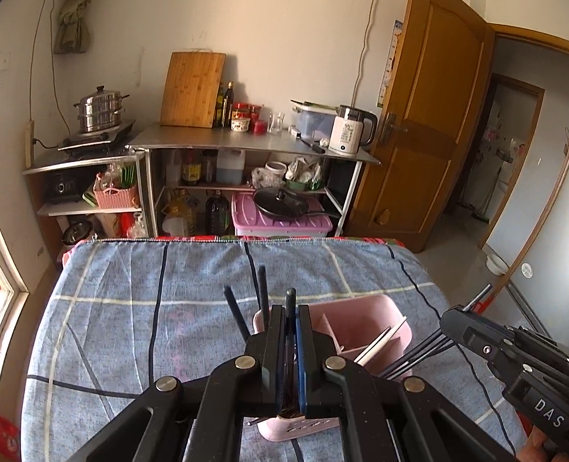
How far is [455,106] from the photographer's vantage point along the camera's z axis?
1.20m

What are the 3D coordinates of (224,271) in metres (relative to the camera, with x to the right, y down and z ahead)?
(-0.106, 0.069, 0.433)

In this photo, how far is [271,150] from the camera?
1078mm

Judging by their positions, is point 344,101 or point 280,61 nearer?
point 280,61

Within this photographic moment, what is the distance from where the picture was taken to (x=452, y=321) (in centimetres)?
12.6

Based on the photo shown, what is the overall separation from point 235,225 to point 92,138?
85.3cm

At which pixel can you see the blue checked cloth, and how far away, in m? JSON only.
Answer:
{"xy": [128, 287], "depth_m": 0.362}

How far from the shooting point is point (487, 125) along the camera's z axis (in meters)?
2.32

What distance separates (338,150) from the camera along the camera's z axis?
116.2 cm

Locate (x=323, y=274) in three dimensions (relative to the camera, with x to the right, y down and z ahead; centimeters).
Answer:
(7.4, 8.2, 47.3)

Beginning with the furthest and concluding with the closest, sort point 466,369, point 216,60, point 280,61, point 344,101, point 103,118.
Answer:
point 344,101
point 280,61
point 216,60
point 103,118
point 466,369

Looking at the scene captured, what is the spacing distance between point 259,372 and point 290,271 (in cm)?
38.6

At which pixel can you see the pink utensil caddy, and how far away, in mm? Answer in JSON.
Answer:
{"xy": [361, 329], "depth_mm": 262}

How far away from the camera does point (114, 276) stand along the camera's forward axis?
0.37m

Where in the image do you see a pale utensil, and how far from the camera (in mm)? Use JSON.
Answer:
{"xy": [379, 344], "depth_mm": 195}

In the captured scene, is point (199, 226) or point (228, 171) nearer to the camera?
point (228, 171)

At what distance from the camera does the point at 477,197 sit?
2.91 m

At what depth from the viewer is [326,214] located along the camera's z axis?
4.194 ft

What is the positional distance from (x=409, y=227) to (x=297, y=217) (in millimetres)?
933

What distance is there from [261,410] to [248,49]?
5.082 ft
